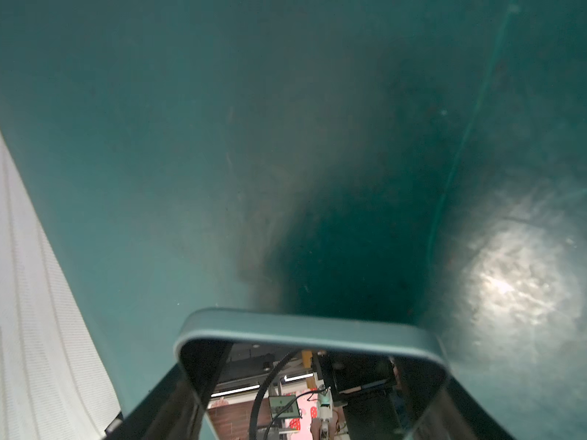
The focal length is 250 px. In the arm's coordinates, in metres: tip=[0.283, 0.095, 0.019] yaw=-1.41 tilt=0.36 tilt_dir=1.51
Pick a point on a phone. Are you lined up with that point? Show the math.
Phone: at (313, 380)
Going straight down, the gripper lands at: (311, 323)
Error right in the image ≈ 0.006 m
Error up in the image ≈ -0.007 m
Image right, in the arm's axes = (cos(yaw), sin(yaw)) = (cos(-1.41), sin(-1.41)) = (0.160, -0.987)
Image up, in the arm's axes = (-sin(yaw), cos(yaw)) = (0.987, 0.160)
Move = error right × image right + error up × image up = 0.006 × (0.160, -0.987) + (-0.007) × (0.987, 0.160) = (-0.006, -0.007) m
New position = tip + move = (0.283, 0.095) + (-0.006, -0.007) = (0.277, 0.088) m
Length of the move = √((-0.006)² + (-0.007)²) = 0.009 m
Lined up (within 0.02 m)? 0.009 < 0.02, so yes
